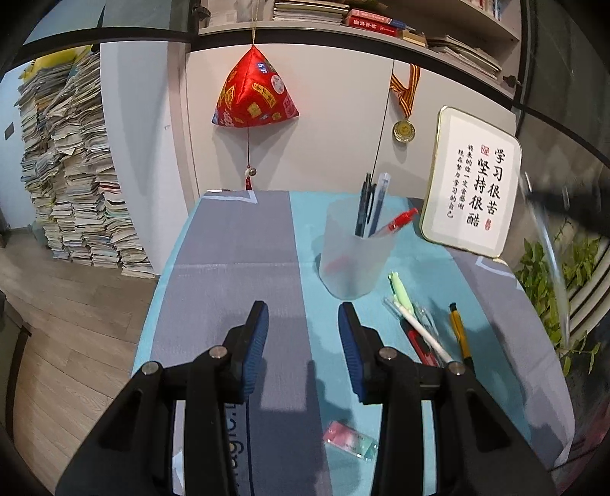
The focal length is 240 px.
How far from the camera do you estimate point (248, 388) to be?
7.1 centimetres

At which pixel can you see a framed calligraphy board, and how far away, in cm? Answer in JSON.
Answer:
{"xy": [473, 183], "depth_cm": 31.3}

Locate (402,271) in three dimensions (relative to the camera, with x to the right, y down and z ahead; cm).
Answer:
(13.3, 3.1, 30.4)

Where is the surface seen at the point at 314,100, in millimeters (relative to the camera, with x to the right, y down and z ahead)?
(20, -364, 492)

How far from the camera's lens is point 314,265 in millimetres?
300

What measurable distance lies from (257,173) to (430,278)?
0.518m

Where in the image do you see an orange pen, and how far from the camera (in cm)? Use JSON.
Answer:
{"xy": [459, 332], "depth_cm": 22.5}

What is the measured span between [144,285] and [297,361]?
0.939 meters

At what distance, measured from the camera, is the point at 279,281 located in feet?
0.901

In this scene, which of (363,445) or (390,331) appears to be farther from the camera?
(390,331)

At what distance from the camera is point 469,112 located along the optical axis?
48.6cm

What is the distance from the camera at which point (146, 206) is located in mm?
585

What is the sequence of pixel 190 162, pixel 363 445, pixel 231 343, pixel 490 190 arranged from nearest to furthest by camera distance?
pixel 231 343 → pixel 363 445 → pixel 490 190 → pixel 190 162

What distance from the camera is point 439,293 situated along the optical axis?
276 mm

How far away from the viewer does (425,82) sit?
1.466 feet

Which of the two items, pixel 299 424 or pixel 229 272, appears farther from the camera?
pixel 229 272

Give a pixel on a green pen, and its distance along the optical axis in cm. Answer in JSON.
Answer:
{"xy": [400, 294], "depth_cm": 26.2}

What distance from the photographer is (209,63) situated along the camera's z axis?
395 millimetres

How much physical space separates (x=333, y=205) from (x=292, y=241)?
0.111 m

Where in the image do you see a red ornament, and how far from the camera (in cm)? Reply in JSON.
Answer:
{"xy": [256, 95], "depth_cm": 36.0}

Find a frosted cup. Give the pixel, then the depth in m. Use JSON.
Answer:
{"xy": [355, 252], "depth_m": 0.215}

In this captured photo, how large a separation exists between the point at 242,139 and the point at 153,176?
26.8cm

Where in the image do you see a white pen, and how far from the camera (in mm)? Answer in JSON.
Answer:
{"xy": [423, 332], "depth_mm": 217}
